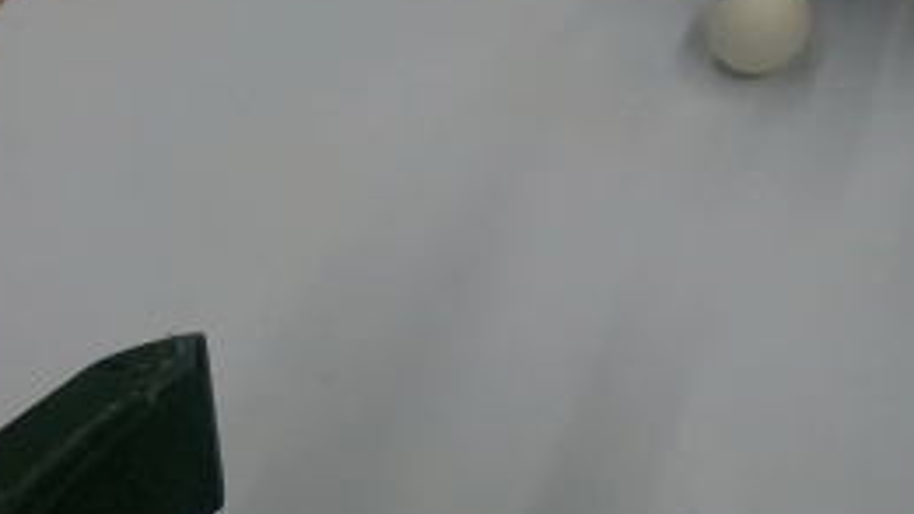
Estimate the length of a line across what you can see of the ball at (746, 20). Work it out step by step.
Physical span ~ 4.0 cm
Opposite edges: (705, 20), (810, 20)
Apparent span = 810 - 705 = 105 px
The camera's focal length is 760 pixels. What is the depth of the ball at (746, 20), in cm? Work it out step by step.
Depth = focal length * physical span / apparent span = 760 * 4.0 / 105 = 29.0 cm
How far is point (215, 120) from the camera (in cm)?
33.0
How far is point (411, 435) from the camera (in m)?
0.254
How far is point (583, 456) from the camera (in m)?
0.247
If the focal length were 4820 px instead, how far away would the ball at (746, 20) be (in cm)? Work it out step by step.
Depth = focal length * physical span / apparent span = 4820 * 4.0 / 105 = 183.6 cm
